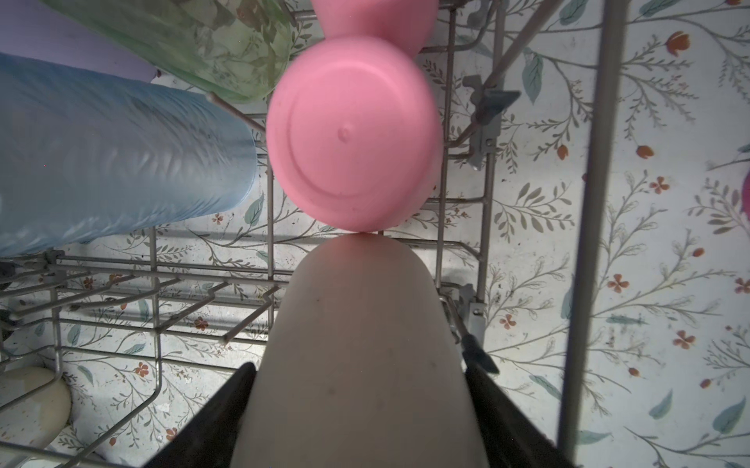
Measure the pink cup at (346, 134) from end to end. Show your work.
Actual size ≈ 6.0 cm
Edges: (266, 134), (441, 134)
Size in the image = 441 − 266 = 175 px
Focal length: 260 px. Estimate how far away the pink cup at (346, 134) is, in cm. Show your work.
Depth = focal length × actual size ÷ size in the image = 260 × 6.0 ÷ 175 = 8.9 cm
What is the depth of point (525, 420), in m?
0.067
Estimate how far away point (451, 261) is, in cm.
22.6
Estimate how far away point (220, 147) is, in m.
0.165
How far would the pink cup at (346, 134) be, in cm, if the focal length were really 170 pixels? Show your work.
Depth = focal length × actual size ÷ size in the image = 170 × 6.0 ÷ 175 = 5.8 cm
